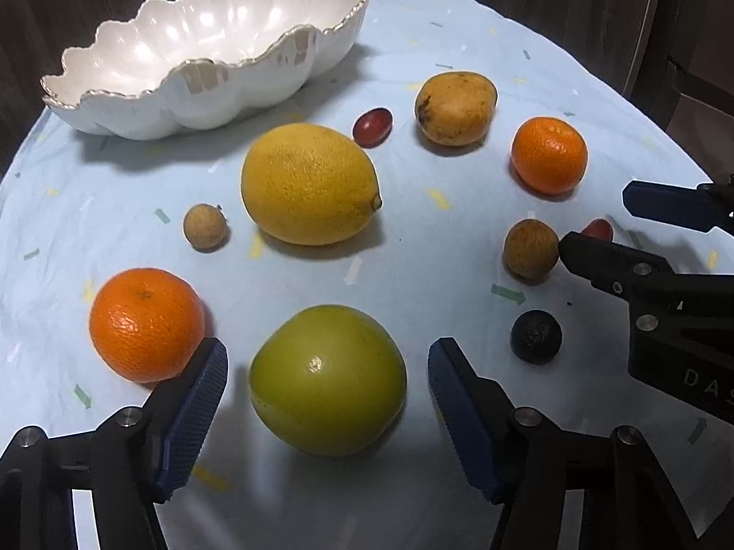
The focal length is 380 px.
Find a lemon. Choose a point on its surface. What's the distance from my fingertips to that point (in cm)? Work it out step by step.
Where the fingertips would meet: at (326, 344), depth ≈ 13.1 cm
Lemon: at (309, 186), depth ≈ 14.2 cm
Forward = object depth - fingertip depth = 14.2 - 13.1 = 1.1 cm
Right of the fingertips ≈ -0.6 cm
Down from the fingertips ≈ -5.8 cm
Total distance = √(forward² + right² + down²) = √(1.1² + (-0.6)² + (-5.8)²) = 5.9 cm
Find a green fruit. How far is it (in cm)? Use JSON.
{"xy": [330, 376], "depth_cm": 8.8}
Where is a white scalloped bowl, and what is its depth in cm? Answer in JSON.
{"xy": [201, 59], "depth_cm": 16.7}
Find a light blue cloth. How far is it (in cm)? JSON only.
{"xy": [278, 535], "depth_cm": 9.6}
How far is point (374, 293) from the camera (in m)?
0.155
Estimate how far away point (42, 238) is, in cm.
19.8
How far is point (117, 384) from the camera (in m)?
0.135
